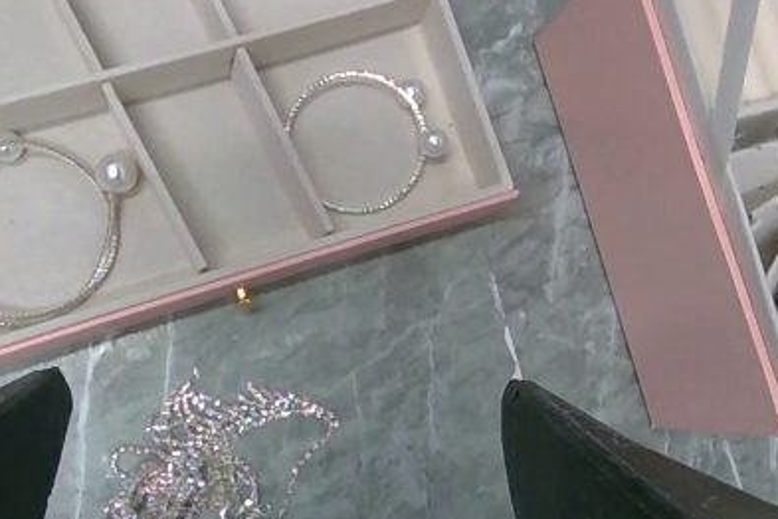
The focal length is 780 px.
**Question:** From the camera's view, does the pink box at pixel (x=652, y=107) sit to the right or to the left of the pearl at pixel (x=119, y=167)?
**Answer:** right

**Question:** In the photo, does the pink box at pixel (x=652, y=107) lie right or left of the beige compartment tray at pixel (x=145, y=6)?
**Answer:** right

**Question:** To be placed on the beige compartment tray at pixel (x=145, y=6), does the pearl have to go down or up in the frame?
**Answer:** up

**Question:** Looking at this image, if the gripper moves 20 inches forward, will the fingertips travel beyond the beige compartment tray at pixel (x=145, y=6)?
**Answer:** yep

